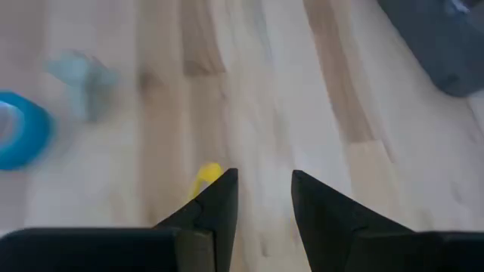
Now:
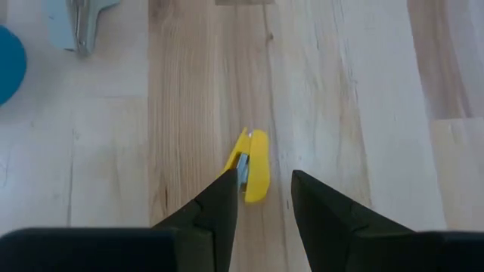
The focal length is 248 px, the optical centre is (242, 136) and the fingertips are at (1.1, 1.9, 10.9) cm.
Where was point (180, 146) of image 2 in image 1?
[162, 181]
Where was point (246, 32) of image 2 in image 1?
[206, 95]
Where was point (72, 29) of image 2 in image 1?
[83, 102]
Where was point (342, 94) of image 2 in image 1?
[278, 133]
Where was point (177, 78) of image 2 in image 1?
[158, 131]
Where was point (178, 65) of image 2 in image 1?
[159, 122]
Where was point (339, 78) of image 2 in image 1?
[276, 123]
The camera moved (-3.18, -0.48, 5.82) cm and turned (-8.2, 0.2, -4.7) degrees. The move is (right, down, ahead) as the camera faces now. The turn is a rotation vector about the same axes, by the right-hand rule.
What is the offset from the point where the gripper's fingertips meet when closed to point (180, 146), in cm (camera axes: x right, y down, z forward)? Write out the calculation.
In image 1: (162, 181)
Lens distortion: small
With the camera's turn undone = (162, 181) rotated by (8.2, -0.2, 4.7) degrees = (160, 138)
Disparity in x = 160 - 180 = -20 px
Pixels from centre = 160 - 242 = -82 px
Depth = (focal length * move right - pixels from centre * move ahead) / disparity = (248 * (-3.18) - (-82) * 5.82) / (-20) = (-788.64 - (-477.24)) / (-20) = -311.4 / (-20) = 15.6 cm
Right of the camera = (x - centre x) * depth / focal length = (180 - 242) * 15.6 / 248 = -3.9 cm
Down from the camera = (y - centre y) * depth / focal length = (146 - 136) * 15.6 / 248 = 0.6 cm
From the fingertips = (right, down, depth) - fingertips = (-3.9, 0.6, 15.6) - (1.1, 1.9, 10.9) = (-5.0, -1.3, 4.7) cm
Between the fingers? no
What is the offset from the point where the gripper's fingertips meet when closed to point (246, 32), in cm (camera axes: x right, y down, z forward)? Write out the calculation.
In image 1: (206, 95)
Lens distortion: small
With the camera's turn undone = (206, 95) rotated by (8.2, -0.2, 4.7) degrees = (209, 54)
Disparity in x = 209 - 246 = -37 px
Pixels from centre = 209 - 242 = -33 px
Depth = (focal length * move right - pixels from centre * move ahead) / disparity = (248 * (-3.18) - (-33) * 5.82) / (-37) = (-788.64 - (-192.06)) / (-37) = -596.58 / (-37) = 16.1 cm
Right of the camera = (x - centre x) * depth / focal length = (246 - 242) * 16.1 / 248 = 0.3 cm
Down from the camera = (y - centre y) * depth / focal length = (32 - 136) * 16.1 / 248 = -6.8 cm
From the fingertips = (right, down, depth) - fingertips = (0.3, -6.8, 16.1) - (1.1, 1.9, 10.9) = (-0.8, -8.7, 5.2) cm
Between the fingers? no
